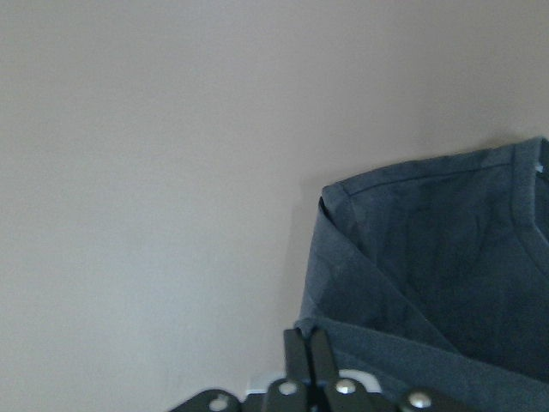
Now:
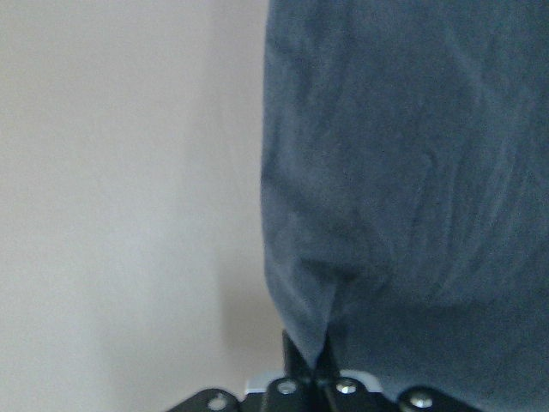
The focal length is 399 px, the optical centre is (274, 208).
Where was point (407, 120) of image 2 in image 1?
out of view
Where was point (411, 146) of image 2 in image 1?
out of view
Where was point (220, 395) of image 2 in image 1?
on the gripper
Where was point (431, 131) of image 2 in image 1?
out of view
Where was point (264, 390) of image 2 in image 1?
on the gripper
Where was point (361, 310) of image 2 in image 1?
out of view
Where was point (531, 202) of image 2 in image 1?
out of view
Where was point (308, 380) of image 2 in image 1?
on the gripper
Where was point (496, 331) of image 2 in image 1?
out of view
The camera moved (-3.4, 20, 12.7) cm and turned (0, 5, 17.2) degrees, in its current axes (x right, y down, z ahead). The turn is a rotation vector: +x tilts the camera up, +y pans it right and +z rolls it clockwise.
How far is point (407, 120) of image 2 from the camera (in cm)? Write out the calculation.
Match in image 1: out of view, so can't triangulate
Depth by eye ≈ 16.8 cm
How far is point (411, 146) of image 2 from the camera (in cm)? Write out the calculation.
Match in image 1: out of view, so can't triangulate
Depth by eye ≈ 16.8 cm
